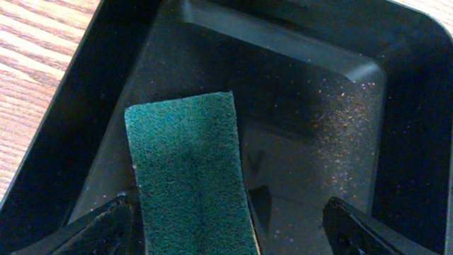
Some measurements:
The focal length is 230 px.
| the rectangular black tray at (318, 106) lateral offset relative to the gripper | right by 2.4 inches |
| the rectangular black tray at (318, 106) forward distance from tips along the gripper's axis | 3.0 inches |
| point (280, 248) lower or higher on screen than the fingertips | lower |
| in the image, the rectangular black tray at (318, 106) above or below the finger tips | above |
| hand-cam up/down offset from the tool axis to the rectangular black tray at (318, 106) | up by 0.6 inches |
